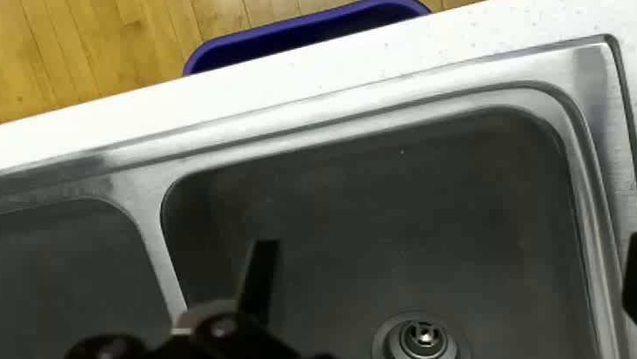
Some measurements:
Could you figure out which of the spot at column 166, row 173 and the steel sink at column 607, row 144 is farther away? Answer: The spot at column 166, row 173 is the farther one.
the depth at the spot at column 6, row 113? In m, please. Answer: 1.557 metres, roughly.
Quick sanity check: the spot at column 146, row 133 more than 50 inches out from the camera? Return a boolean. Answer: False
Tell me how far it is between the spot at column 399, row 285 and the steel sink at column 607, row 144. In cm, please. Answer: My estimate is 29.0 centimetres.
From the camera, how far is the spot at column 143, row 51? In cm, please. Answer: Looks like 143.6 centimetres.
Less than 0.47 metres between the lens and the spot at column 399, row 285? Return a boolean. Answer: False
